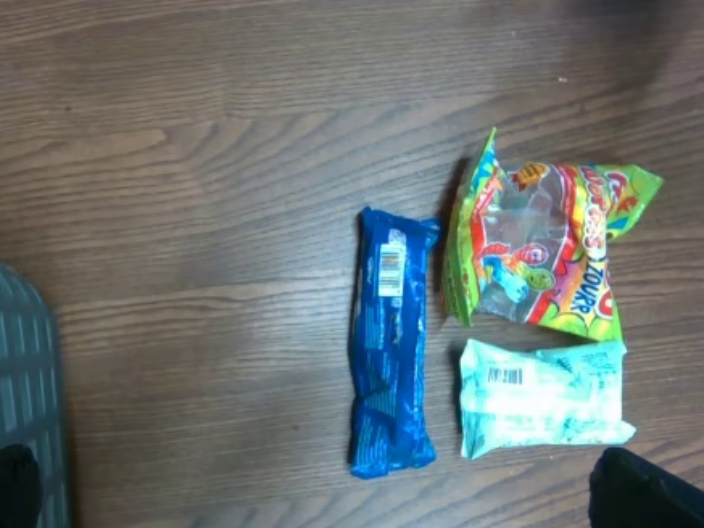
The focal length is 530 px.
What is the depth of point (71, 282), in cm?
37.8
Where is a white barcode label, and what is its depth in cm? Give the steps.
Position in the image: (390, 251)
Edges: (389, 297), (393, 244)
Size in the image = sqrt((393 - 389)^2 + (297 - 244)^2) = 53 px
Actual size ≈ 3.7 cm
Depth = focal length * actual size / size in the image = 530 * 3.7 / 53 = 37.0 cm
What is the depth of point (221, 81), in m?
0.393
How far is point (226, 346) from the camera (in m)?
0.382
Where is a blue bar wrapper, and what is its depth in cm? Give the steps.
Position in the image: (393, 448)
Edges: (392, 469), (395, 217)
Size in the image = sqrt((395 - 392)^2 + (469 - 217)^2) = 252 px
Actual size ≈ 17.6 cm
Depth = focal length * actual size / size in the image = 530 * 17.6 / 252 = 37.0 cm
